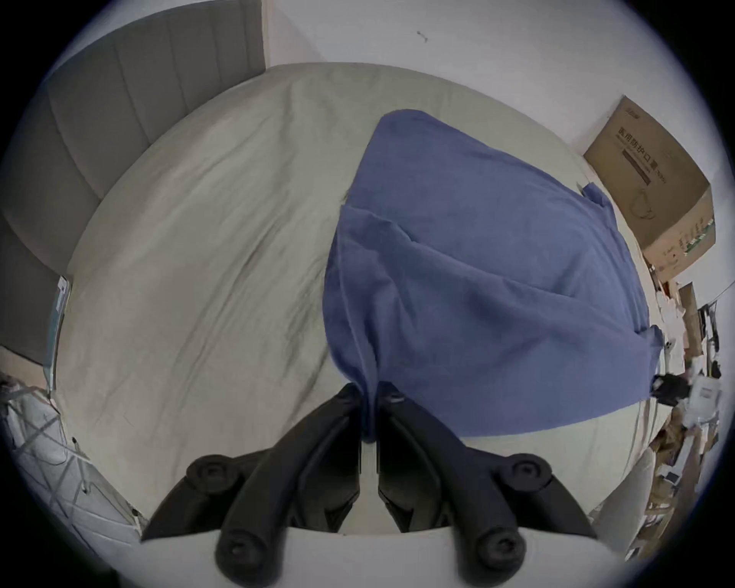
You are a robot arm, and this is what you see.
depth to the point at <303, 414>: 0.111 m.
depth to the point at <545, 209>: 0.221 m.
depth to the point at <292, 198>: 0.170 m.
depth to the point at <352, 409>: 0.081 m.
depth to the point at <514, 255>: 0.175 m.
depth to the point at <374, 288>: 0.140 m.
